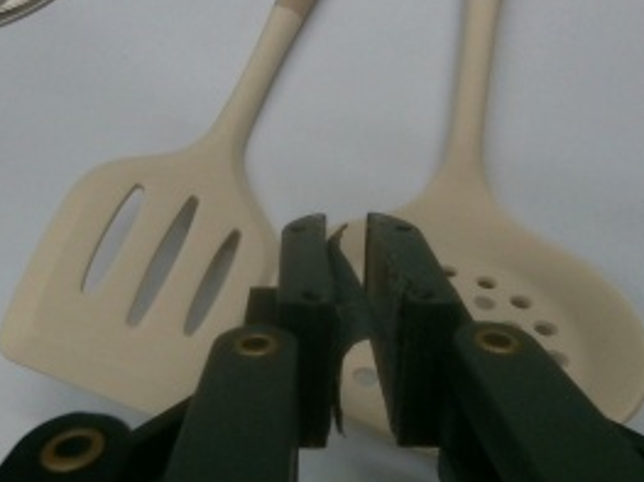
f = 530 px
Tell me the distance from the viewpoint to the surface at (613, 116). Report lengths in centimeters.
21.8cm
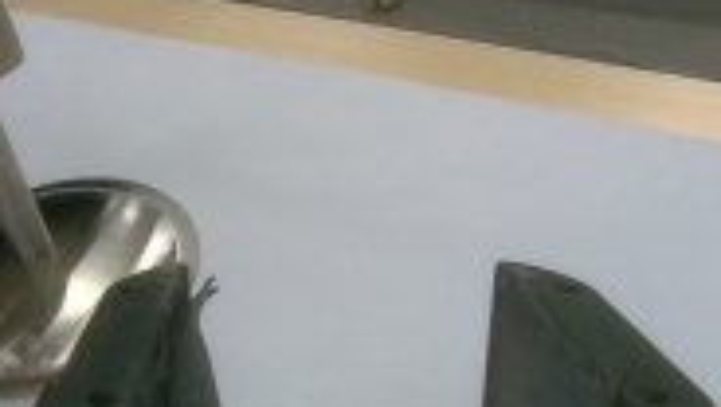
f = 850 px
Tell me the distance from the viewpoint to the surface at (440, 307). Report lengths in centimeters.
35.3cm
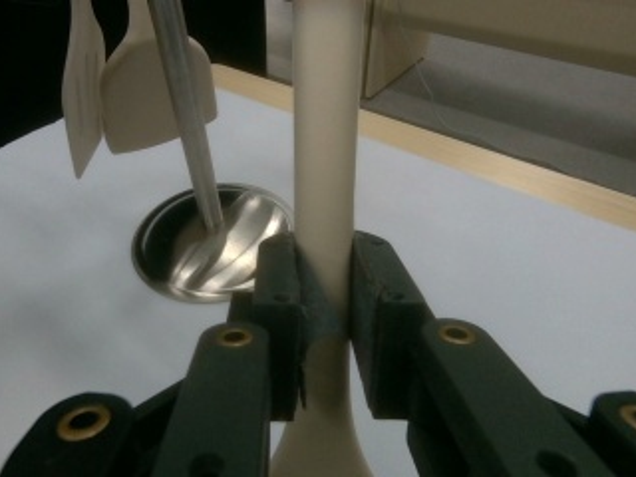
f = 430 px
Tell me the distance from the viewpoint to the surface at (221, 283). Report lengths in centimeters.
33.1cm
